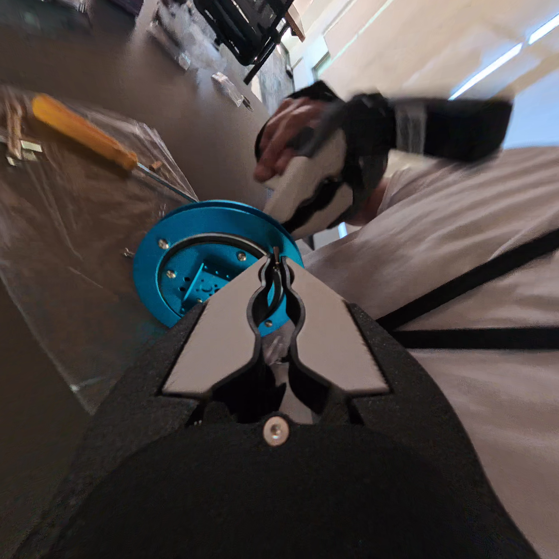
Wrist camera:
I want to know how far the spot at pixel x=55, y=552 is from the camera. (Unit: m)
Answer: The spot at pixel x=55, y=552 sits about 0.037 m away.
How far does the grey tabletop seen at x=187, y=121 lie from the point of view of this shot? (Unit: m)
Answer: Roughly 0.313 m.
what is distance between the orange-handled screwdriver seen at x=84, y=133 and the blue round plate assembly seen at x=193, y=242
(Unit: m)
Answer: About 0.145 m apart.
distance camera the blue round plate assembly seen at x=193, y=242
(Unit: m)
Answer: Roughly 0.147 m from the viewpoint.
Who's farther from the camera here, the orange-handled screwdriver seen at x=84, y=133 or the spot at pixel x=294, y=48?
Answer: The spot at pixel x=294, y=48 is the more distant one.
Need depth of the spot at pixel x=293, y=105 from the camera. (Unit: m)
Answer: Maybe 0.211 m.
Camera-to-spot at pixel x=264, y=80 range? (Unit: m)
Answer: It's roughly 3.110 m from the lens.
